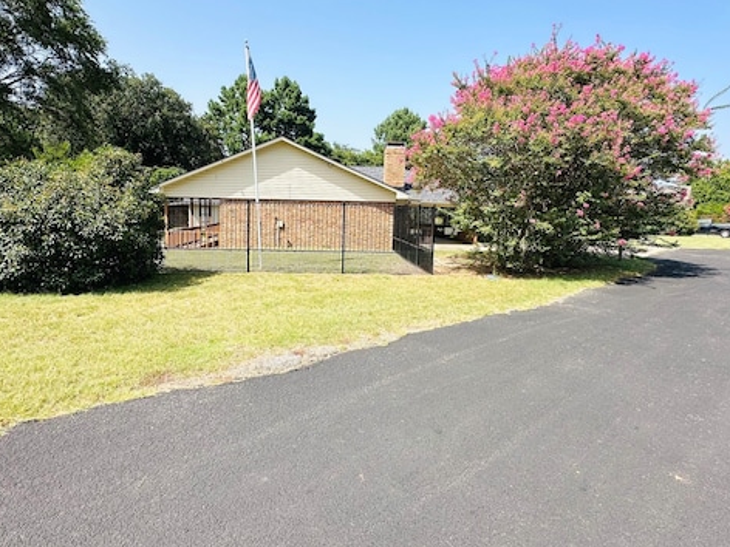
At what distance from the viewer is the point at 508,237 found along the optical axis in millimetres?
11140

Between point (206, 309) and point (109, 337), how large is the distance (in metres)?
1.64

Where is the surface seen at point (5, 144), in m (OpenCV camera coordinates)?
(-14.95, -5.44, 17.30)

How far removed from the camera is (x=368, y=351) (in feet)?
16.6

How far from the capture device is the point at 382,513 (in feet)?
8.04

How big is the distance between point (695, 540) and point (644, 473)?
0.58 metres

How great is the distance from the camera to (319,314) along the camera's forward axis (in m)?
6.59

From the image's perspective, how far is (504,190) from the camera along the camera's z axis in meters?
10.8

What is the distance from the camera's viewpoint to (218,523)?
2344 mm

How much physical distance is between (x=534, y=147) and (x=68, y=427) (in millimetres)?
9992

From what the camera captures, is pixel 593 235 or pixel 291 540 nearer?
pixel 291 540

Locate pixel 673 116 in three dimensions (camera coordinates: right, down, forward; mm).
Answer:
(8556, -4397, 11531)

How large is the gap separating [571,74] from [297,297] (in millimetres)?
9945

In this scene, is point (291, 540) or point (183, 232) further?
point (183, 232)

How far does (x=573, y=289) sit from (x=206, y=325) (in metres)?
7.83

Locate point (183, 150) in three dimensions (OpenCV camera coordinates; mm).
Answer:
(-15331, -10522, 35220)

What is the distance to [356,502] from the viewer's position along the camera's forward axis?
2.53m

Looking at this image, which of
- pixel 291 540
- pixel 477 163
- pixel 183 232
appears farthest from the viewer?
pixel 183 232

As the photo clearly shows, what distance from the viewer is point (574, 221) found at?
35.7ft

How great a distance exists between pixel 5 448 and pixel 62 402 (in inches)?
26.0

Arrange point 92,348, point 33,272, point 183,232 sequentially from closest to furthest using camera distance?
point 92,348 → point 33,272 → point 183,232

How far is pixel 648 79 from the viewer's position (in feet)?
39.1
